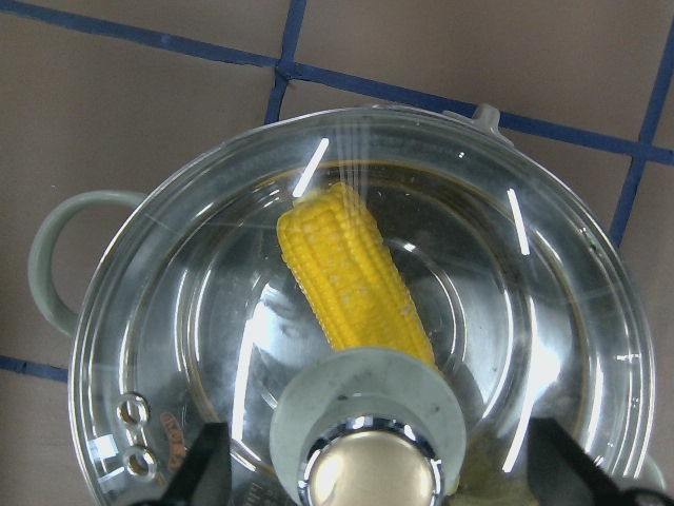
[INFO] gripper move toward the corn (m; positive means right and down and forward): [-0.01, -0.05, +0.08]
